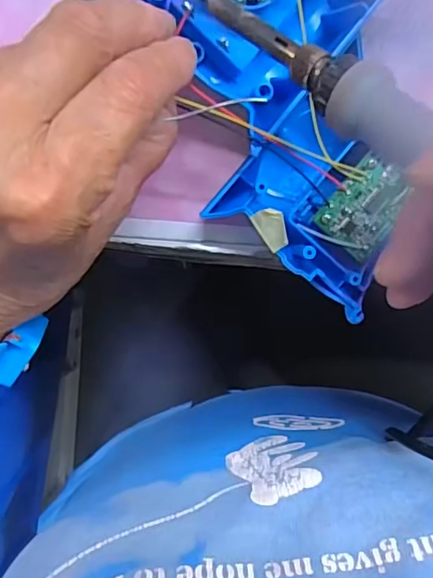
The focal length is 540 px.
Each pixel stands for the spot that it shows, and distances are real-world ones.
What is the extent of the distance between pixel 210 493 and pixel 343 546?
0.06 meters

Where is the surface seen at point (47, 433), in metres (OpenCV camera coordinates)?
(-0.214, 0.184, 0.683)

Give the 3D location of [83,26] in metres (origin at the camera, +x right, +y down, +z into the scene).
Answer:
(-0.038, -0.076, 0.162)

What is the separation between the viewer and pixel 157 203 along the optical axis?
25.4cm

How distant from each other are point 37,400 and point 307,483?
496 mm

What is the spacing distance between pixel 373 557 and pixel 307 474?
4.7cm

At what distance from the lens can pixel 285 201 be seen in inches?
9.16

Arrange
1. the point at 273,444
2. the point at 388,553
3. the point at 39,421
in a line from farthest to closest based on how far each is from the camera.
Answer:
the point at 39,421
the point at 273,444
the point at 388,553

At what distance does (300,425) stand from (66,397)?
2.483 feet

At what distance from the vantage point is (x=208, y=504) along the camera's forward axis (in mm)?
226

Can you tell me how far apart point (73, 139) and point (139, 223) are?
98mm

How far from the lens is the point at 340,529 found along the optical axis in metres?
0.21

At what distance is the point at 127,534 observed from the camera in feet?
0.70

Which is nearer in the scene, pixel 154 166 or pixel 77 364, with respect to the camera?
pixel 154 166

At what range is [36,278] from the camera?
7.35 inches

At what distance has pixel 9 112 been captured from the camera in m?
0.15

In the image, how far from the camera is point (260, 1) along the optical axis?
0.680 ft

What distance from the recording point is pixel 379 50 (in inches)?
9.72

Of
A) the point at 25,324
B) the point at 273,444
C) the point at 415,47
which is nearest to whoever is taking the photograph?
the point at 25,324

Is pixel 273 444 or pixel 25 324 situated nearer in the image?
pixel 25 324

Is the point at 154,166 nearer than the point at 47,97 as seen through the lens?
No

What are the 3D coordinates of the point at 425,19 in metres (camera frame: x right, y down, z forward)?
(0.093, -0.120, 0.244)

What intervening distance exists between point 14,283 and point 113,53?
8.0cm
